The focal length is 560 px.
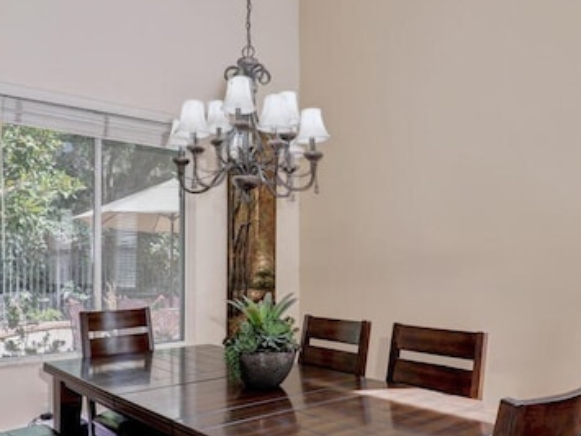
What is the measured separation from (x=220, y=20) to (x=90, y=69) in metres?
1.24

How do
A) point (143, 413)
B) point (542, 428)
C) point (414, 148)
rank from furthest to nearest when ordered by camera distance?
point (414, 148) > point (143, 413) > point (542, 428)

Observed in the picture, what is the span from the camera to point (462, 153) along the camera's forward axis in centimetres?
379

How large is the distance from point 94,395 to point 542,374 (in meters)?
2.54

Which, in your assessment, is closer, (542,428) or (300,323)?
(542,428)

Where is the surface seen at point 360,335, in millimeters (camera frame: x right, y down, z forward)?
(330, 558, 2617)

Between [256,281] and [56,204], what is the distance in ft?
5.54

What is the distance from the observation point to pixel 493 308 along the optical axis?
11.6 ft

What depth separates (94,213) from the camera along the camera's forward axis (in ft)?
12.7

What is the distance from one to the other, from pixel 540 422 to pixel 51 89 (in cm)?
346

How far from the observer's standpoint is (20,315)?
3.47 metres

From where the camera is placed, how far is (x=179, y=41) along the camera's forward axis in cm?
432

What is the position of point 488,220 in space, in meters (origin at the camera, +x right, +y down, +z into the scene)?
(1.25, 0.03, 3.61)

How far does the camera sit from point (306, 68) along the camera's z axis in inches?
197

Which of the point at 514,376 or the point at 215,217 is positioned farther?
the point at 215,217

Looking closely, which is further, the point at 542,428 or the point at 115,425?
the point at 115,425

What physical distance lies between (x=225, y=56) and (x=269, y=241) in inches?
60.6

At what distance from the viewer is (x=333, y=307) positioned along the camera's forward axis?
15.0 feet

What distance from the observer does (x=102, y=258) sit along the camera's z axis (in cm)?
390

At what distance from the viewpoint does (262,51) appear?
483 centimetres

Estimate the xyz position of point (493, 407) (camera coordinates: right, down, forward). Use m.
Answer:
(0.73, 0.68, 2.00)

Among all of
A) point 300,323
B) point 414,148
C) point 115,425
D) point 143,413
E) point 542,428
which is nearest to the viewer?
point 542,428

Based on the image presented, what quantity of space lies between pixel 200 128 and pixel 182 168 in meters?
0.20
